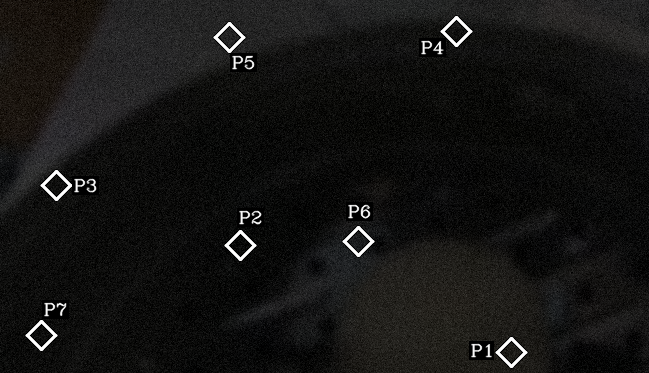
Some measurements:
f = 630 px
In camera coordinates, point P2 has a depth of 0.252 metres.
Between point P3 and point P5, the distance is 0.299 metres.
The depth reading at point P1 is 0.214 metres.
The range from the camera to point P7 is 0.214 metres.
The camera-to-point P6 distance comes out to 0.248 metres.
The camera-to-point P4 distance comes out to 0.200 metres.
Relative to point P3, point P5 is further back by 0.280 metres.
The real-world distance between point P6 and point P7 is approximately 0.111 metres.
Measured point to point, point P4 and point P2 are 0.116 metres apart.
